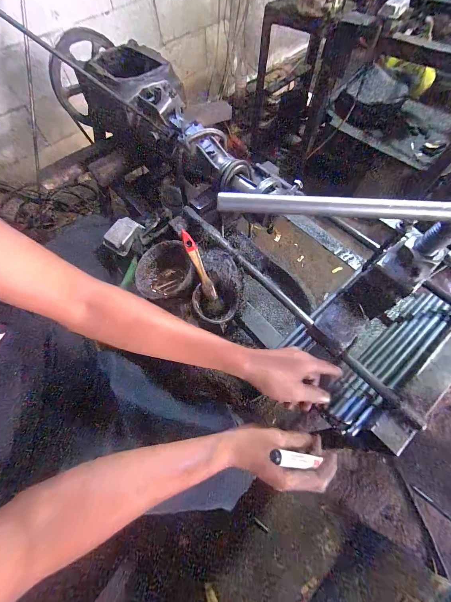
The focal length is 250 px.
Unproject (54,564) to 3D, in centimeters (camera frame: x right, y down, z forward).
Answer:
(-17.6, 26.6, 26.1)

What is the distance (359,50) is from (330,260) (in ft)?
2.654

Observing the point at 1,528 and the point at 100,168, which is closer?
the point at 1,528

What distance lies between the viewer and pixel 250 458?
33.6cm

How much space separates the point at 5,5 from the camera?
761mm

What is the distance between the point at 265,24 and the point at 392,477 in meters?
1.932

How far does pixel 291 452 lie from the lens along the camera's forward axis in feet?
1.119

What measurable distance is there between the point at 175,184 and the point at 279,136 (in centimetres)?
123.5

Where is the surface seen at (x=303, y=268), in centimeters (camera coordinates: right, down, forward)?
(38.2, -17.5, 128.0)

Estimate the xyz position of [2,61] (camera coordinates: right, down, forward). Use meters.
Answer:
(-1.001, -1.073, 0.964)

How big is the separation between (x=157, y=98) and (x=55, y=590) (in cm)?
105.5

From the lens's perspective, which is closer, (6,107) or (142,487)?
(142,487)

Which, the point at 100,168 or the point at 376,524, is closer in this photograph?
the point at 100,168

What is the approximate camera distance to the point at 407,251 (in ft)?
1.022

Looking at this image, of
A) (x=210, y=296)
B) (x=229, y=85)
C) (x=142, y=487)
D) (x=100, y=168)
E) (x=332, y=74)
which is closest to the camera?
(x=142, y=487)

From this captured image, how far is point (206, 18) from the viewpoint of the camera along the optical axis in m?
1.397

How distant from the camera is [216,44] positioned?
151.7 cm

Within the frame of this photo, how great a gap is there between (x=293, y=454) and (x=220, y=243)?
13.71 inches

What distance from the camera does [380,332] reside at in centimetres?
47.7

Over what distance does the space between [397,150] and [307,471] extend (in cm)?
139.6

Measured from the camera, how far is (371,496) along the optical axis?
90.8 cm

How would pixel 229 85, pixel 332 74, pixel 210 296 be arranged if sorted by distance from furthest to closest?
pixel 229 85, pixel 332 74, pixel 210 296

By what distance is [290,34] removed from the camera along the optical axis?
158.2 centimetres
